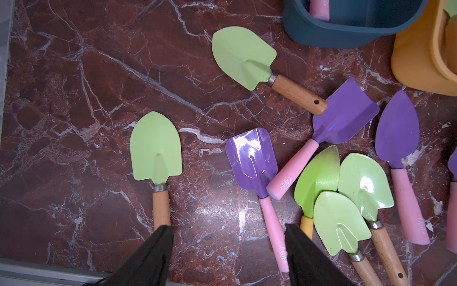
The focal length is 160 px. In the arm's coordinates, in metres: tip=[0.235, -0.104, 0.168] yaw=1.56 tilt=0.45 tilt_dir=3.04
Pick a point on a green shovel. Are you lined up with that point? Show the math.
Green shovel: pixel (154, 138)
Going straight down, the gripper lands at: (223, 173)
Offset right in the picture: about -0.105 m
Offset up in the picture: about 0.053 m
Picture right, in the arm's axes = (cos(yaw), sin(yaw)) = (cos(1.56), sin(1.56)) = (0.011, 1.000)
Picture up, in the arm's axes = (-sin(yaw), cos(yaw)) = (-1.000, 0.011)
Move = offset right * picture right + offset up * picture up = -0.105 * (0.011, 1.000) + 0.053 * (-1.000, 0.011) = (-0.054, -0.104) m
Goal = tip + move = (0.235, -0.104) + (-0.054, -0.104) = (0.181, -0.208) m
Length of the move = sqrt((-0.054)^2 + (-0.104)^2) = 0.117 m
Lined up (within 0.02 m)? 0.117 >= 0.02, so no
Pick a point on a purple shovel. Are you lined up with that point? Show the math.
Purple shovel: pixel (397, 132)
Going straight down, the gripper lands at: (223, 173)
Offset right in the picture: about 0.279 m
Offset up in the picture: about 0.060 m
Picture right, in the arm's axes = (cos(yaw), sin(yaw)) = (cos(1.56), sin(1.56)) = (0.011, 1.000)
Picture up, in the arm's axes = (-sin(yaw), cos(yaw)) = (-1.000, 0.011)
Move = offset right * picture right + offset up * picture up = 0.279 * (0.011, 1.000) + 0.060 * (-1.000, 0.011) = (-0.057, 0.280) m
Goal = tip + move = (0.235, -0.104) + (-0.057, 0.280) = (0.178, 0.176) m
Length of the move = sqrt((-0.057)^2 + 0.280^2) = 0.286 m
Lined up (within 0.02 m)? 0.286 >= 0.02, so no
